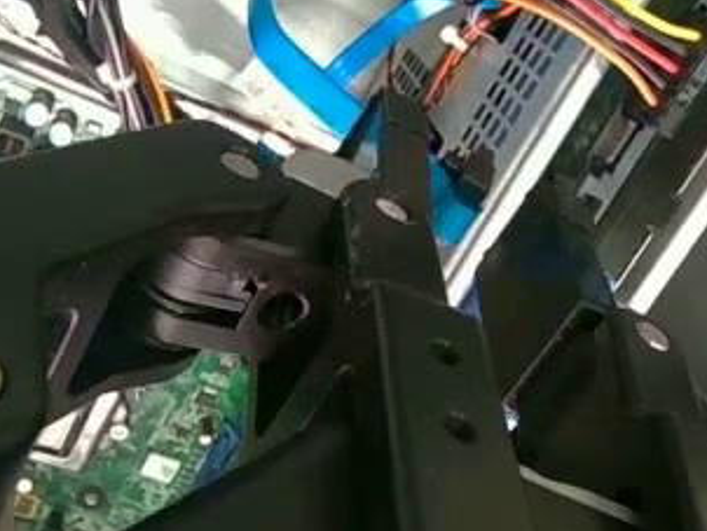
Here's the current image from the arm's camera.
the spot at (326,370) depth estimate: 10.5 centimeters
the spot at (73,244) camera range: 8.9 centimeters
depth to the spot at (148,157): 10.7 centimeters
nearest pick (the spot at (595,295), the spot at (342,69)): The spot at (595,295)
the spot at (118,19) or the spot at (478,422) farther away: The spot at (118,19)
